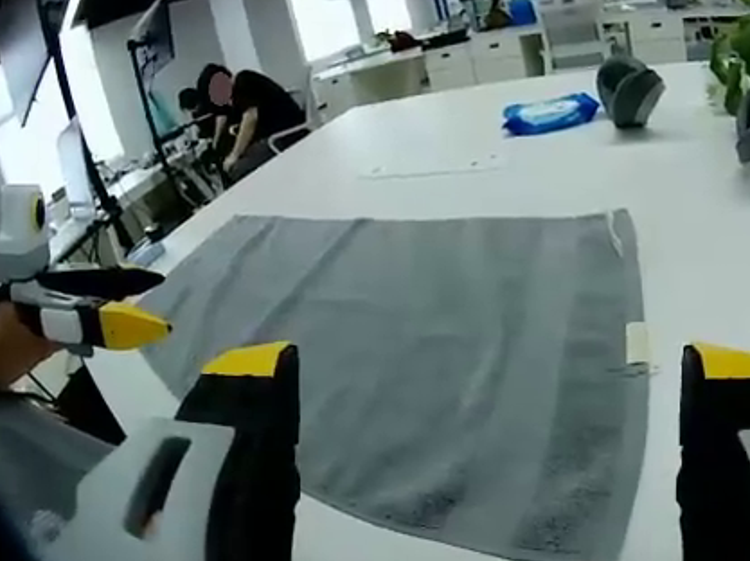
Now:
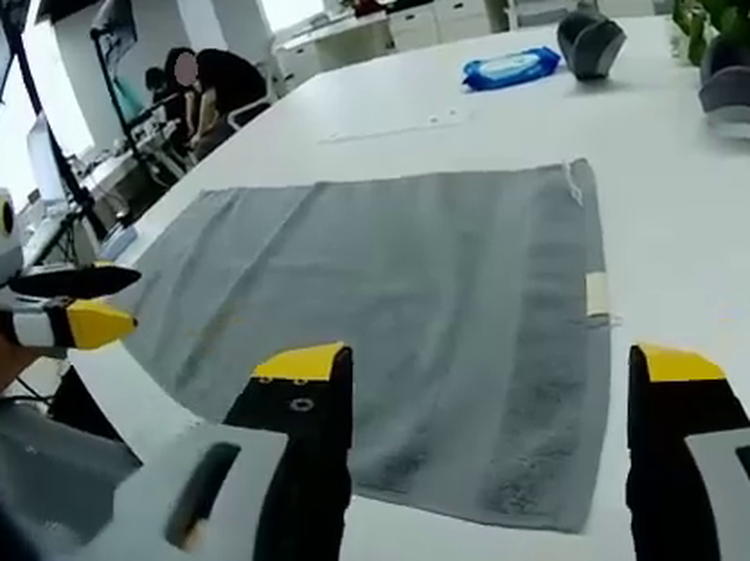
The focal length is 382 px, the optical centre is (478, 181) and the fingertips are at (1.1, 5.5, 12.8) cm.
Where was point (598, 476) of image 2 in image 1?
[631, 518]
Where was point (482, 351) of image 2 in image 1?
[524, 396]
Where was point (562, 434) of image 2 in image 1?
[598, 476]
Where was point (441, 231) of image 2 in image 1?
[483, 275]
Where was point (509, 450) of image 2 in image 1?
[547, 491]
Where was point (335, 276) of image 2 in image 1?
[375, 313]
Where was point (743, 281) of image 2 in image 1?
out of view
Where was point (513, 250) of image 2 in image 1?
[554, 298]
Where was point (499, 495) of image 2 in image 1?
[534, 534]
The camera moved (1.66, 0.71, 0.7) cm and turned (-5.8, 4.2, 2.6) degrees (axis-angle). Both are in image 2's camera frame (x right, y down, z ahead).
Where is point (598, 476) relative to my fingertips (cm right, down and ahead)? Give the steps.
Match in image 1: (631, 518)
Lens distortion: too large to triangulate
Depth ≈ 14.8 cm
Right of the camera ≈ 6.3 cm
Down from the camera ≈ 15.6 cm
From the fingertips = (right, down, depth) - fingertips = (6.3, 15.6, 14.8) - (1.1, 5.5, 12.8) = (5.2, 10.1, 2.0) cm
Would the fingertips close on that exact spot? no
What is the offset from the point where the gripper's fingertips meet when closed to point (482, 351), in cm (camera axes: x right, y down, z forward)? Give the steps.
Match in image 1: (524, 396)
Lens distortion: too large to triangulate
Depth ≈ 23.5 cm
Right of the camera ≈ 0.3 cm
Down from the camera ≈ 11.3 cm
From the fingertips = (right, down, depth) - fingertips = (0.3, 11.3, 23.5) - (1.1, 5.5, 12.8) = (-0.8, 5.8, 10.7) cm
Would the fingertips close on that exact spot? no
